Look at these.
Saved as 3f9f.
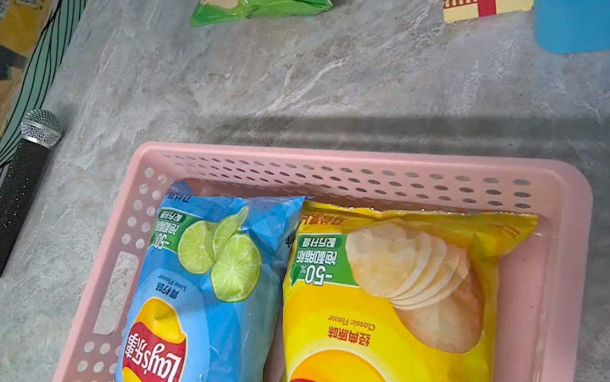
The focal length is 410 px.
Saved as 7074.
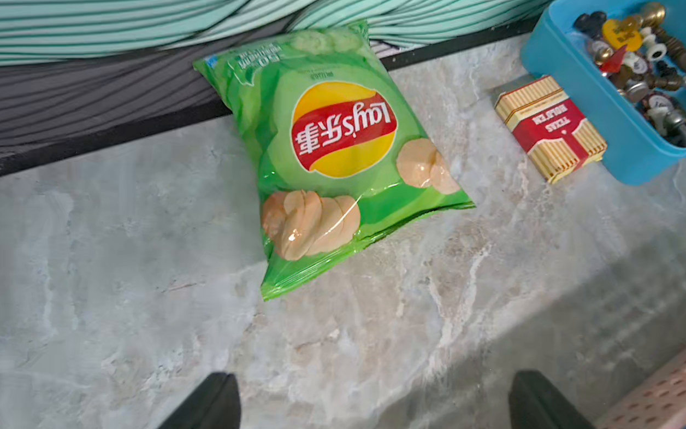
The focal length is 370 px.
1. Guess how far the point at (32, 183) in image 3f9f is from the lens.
55.8 centimetres or so.
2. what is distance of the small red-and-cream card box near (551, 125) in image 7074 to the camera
Depth: 33.5 centimetres.
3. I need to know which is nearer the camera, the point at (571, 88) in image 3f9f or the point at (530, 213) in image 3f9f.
the point at (530, 213) in image 3f9f
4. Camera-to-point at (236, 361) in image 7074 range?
It's 28.4 centimetres away.
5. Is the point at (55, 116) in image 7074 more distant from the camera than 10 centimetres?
Yes
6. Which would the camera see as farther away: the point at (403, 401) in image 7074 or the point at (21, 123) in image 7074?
The point at (21, 123) in image 7074 is the more distant one.
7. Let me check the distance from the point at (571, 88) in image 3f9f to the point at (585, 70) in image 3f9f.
It comes to 1.4 centimetres.
